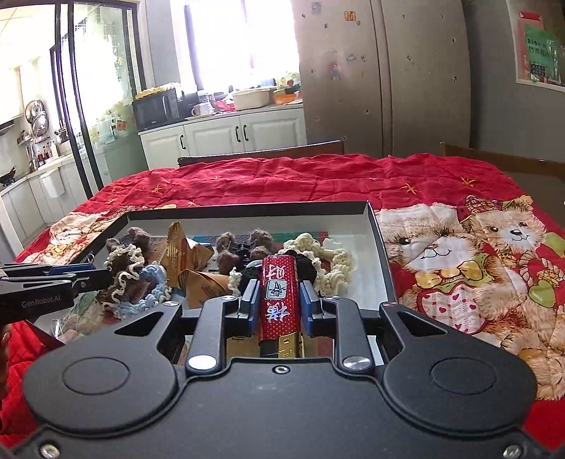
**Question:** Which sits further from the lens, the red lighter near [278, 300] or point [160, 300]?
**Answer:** Point [160, 300]

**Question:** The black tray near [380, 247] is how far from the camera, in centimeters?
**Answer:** 20.5 cm

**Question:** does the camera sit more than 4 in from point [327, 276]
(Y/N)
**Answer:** Y

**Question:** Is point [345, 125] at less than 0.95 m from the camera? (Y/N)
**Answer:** N

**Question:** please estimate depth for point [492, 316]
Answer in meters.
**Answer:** 0.150 m

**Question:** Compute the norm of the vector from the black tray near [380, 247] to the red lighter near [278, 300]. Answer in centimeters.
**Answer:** 11.9 cm

